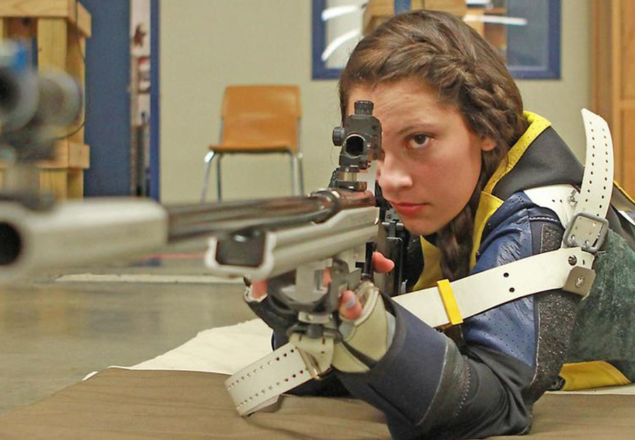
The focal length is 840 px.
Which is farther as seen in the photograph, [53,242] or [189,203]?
[189,203]

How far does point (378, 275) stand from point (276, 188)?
4.41 metres

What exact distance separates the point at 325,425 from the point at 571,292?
1.24 feet

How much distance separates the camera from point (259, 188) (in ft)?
18.0

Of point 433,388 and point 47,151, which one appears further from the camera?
point 433,388

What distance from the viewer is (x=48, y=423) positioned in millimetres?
1166

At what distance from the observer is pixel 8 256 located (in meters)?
0.49

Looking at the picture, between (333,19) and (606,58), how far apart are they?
5.63 ft

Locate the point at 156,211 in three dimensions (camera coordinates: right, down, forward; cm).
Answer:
(-11, -1, 57)

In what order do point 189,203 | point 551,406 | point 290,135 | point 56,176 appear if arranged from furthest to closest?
point 290,135
point 56,176
point 551,406
point 189,203

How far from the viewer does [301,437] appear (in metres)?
1.10

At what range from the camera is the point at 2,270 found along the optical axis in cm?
49

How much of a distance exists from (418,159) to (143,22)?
507 centimetres

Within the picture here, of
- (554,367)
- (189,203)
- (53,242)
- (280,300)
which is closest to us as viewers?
(53,242)

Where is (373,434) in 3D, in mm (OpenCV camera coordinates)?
(74, 286, 1118)

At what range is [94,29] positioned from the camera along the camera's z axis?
220 inches

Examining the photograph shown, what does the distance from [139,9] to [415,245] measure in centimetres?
500

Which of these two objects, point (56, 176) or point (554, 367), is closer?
point (554, 367)

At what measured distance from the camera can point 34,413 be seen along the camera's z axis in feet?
4.00

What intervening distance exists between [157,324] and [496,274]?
1.48 metres

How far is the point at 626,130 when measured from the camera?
462 cm

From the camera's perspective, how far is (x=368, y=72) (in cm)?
118

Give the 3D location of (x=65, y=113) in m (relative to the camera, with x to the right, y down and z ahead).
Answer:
(-0.16, -0.07, 0.53)
